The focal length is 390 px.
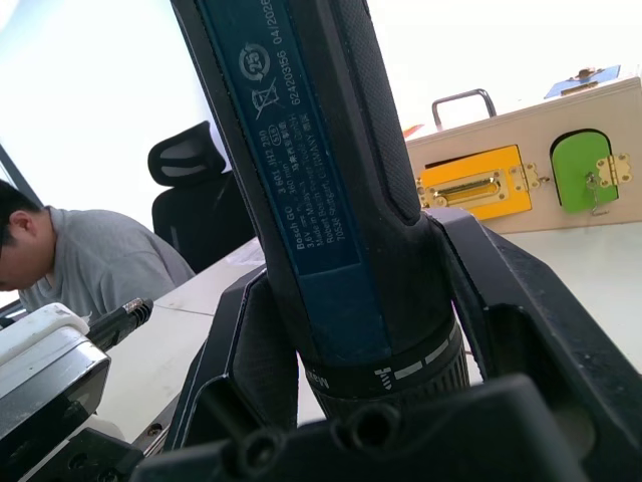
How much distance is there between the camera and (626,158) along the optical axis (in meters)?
0.34

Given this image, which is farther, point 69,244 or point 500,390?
point 69,244

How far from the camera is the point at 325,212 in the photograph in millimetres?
69

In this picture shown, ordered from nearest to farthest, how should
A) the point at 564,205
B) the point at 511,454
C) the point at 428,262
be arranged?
the point at 511,454, the point at 428,262, the point at 564,205

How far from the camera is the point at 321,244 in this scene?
0.232 ft

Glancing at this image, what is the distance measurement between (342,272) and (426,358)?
0.03 meters

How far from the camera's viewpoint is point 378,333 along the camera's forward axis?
7.5cm

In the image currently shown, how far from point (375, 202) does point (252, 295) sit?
0.03 m

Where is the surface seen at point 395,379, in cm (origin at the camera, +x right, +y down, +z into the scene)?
(1.4, 2.8, 7.9)

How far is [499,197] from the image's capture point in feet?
1.27

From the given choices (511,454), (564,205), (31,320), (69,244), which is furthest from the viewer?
(69,244)

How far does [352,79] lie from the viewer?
0.215 ft

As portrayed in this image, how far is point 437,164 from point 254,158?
0.37 metres

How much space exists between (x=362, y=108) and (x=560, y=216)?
15.09 inches

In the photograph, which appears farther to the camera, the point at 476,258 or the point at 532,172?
the point at 532,172

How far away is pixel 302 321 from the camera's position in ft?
0.26

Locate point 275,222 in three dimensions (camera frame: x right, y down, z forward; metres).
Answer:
(-0.009, -0.003, 0.072)

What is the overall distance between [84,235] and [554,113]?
933mm

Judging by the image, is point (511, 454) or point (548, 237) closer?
point (511, 454)

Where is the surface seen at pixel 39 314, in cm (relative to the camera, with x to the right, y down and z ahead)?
(-8.5, 2.2, 11.7)

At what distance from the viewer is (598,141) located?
336 mm

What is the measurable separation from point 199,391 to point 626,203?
424 millimetres

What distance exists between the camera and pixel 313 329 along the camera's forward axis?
7.8 centimetres
